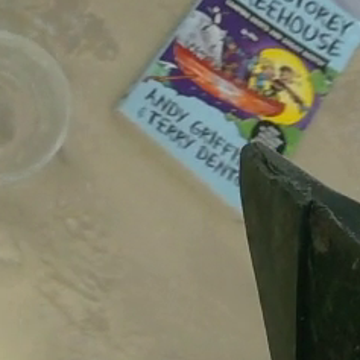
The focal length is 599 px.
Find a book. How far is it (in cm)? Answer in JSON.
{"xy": [245, 70], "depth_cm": 46.5}
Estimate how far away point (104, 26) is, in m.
0.45
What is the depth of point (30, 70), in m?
0.24
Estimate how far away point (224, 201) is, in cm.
44.0
